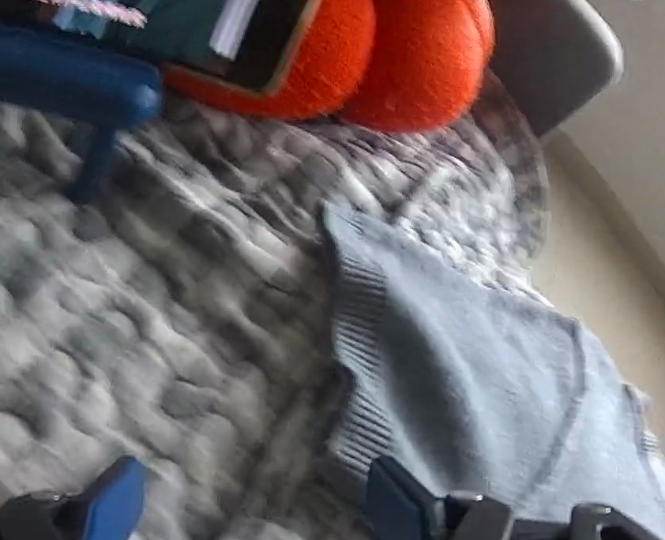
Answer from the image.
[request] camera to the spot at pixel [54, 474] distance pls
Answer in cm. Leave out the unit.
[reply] 14.7
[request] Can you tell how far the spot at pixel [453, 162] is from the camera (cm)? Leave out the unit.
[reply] 39.8
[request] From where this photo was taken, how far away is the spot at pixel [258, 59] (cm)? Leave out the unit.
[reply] 19.6
